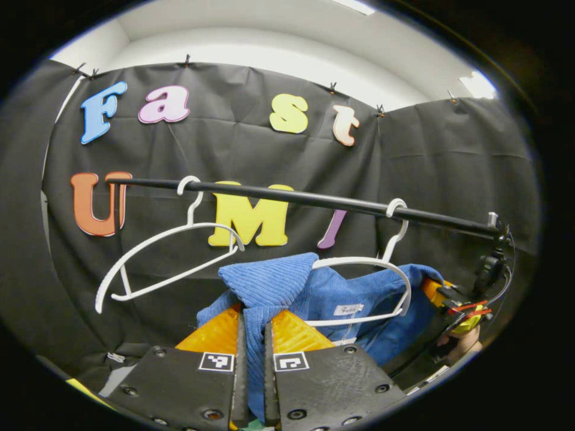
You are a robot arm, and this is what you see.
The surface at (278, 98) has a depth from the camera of 632 mm.
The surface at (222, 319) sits 106 mm from the camera.
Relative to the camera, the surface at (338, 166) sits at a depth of 805 mm.
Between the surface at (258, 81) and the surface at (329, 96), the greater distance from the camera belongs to the surface at (329, 96).
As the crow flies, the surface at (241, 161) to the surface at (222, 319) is 625 mm.
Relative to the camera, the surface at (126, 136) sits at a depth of 439 mm.
